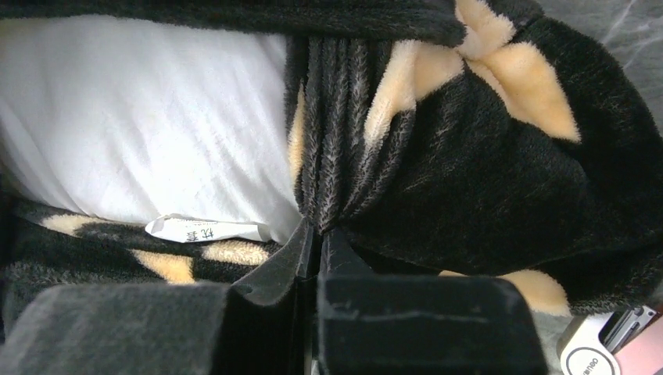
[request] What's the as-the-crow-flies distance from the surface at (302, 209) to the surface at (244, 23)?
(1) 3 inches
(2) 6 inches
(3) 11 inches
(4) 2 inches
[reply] 1
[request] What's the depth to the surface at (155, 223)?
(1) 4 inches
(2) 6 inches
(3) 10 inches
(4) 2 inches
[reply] 2
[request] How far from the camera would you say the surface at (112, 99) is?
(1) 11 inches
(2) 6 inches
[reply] 2
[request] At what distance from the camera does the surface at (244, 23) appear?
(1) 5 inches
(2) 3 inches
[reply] 1
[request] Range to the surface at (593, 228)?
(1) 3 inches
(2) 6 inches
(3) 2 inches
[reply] 2
